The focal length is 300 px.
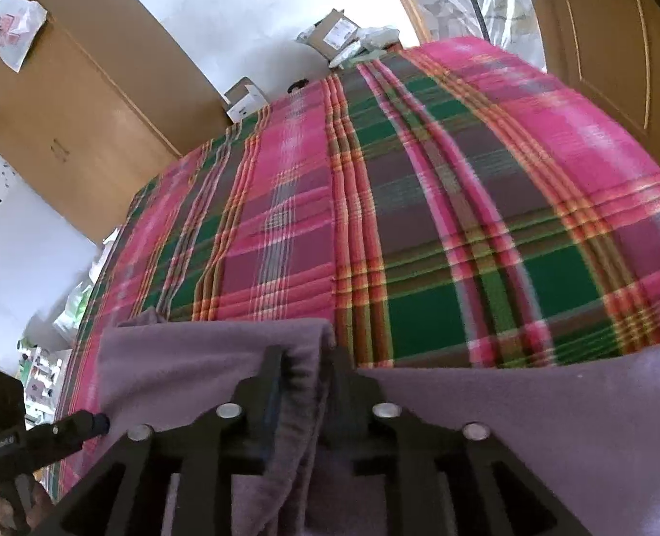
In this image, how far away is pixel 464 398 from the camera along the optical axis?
91 millimetres

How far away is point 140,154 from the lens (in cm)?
83.1

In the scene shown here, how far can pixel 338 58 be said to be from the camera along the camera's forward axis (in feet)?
2.955

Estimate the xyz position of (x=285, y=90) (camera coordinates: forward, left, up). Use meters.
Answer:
(1.212, 0.195, 0.844)

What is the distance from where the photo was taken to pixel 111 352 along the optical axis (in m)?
0.191

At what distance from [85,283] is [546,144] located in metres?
1.044

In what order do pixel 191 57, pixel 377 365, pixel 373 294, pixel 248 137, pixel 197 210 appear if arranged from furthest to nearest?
pixel 191 57 → pixel 248 137 → pixel 197 210 → pixel 373 294 → pixel 377 365

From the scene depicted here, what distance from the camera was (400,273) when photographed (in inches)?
6.35

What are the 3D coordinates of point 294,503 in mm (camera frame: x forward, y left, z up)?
(90, 12, -94)

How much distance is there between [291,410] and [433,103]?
284 mm

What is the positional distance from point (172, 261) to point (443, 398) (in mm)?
305

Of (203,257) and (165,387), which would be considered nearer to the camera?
(165,387)

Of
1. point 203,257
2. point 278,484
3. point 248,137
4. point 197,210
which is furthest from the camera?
point 248,137

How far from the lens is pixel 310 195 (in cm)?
24.3

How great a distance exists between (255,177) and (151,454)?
30.2 cm

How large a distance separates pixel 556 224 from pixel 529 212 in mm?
18

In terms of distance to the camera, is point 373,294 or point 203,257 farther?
point 203,257

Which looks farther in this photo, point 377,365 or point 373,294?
point 373,294

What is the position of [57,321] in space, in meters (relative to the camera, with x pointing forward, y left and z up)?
(0.805, 1.097, -0.210)

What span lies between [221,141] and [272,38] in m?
0.942

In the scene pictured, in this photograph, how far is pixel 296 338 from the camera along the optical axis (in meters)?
0.127

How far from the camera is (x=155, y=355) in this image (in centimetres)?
16.9

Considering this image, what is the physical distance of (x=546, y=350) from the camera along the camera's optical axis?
4.01 inches
